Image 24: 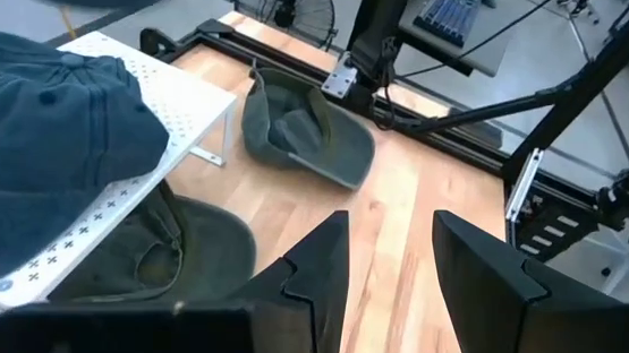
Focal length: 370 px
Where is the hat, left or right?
left

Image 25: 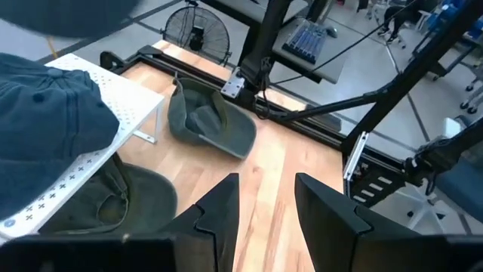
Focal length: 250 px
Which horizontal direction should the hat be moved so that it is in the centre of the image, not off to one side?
right

